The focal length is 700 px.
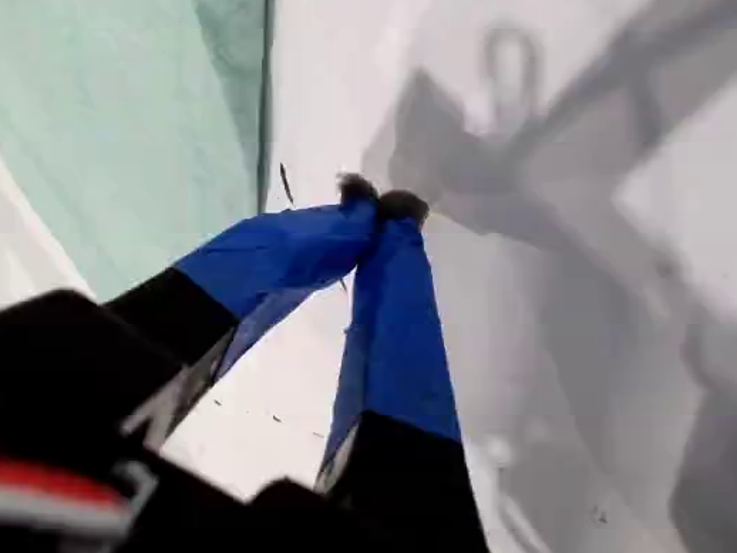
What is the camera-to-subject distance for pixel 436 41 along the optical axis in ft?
0.447

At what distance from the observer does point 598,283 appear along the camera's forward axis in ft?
0.450

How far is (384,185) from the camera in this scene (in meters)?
0.158

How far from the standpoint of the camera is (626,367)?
0.460 feet

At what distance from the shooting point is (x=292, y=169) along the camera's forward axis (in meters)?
0.174

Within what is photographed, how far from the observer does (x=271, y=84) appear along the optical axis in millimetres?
167

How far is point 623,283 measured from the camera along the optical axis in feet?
0.438

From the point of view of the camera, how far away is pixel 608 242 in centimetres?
13.2

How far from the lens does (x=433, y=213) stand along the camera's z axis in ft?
0.507
